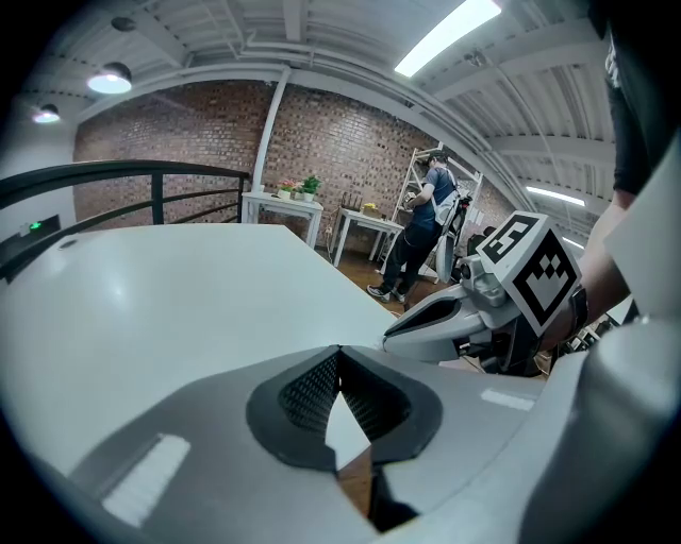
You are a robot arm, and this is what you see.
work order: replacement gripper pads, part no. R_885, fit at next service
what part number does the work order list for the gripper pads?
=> the part number listed is R_885.
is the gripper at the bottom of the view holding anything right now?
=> no, it looks empty
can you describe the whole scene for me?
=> it's a wide fisheye view over a mostly bare white table, with a dark gripper in front and another grey gripper carrying a black and white marker cube on the right. behind the table there's a brick wall, small white tables with potted plants, and someone in dark clothes standing by a white shelving rack. a black railing runs along the left and bright lights hang from the white ceiling.
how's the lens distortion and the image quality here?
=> strong fisheye with dark corners, fairly clear
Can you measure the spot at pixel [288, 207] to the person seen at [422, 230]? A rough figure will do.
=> It comes to 1.3 meters.
